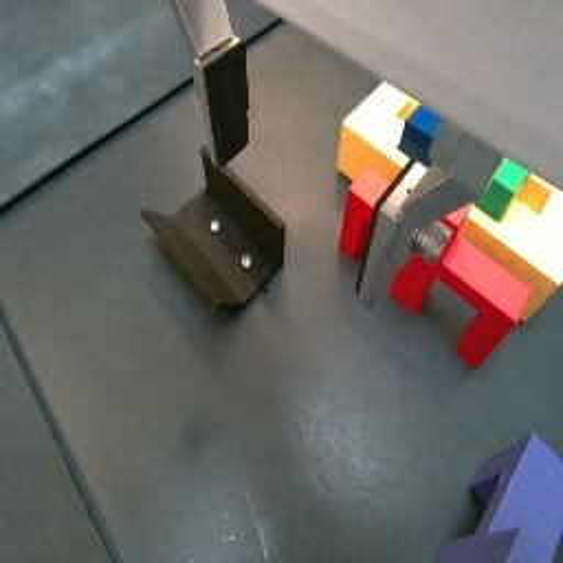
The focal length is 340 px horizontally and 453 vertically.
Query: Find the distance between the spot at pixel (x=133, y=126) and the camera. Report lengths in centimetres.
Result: 45.4
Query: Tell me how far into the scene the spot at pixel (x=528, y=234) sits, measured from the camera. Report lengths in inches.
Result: 12.1
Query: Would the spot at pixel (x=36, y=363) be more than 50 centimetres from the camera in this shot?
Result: nope
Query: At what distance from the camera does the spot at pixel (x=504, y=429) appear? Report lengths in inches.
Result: 11.3
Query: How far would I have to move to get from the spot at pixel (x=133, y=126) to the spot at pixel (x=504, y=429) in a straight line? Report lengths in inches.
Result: 19.2
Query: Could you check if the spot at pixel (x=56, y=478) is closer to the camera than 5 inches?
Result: nope
